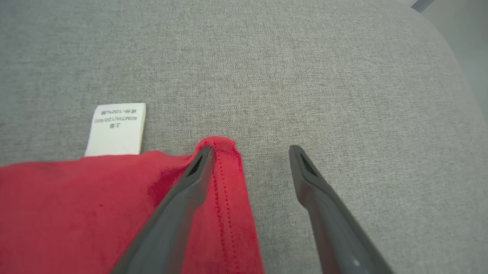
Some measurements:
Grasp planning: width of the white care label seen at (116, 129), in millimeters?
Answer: 28mm.
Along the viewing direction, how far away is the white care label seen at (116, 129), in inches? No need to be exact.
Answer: 4in.
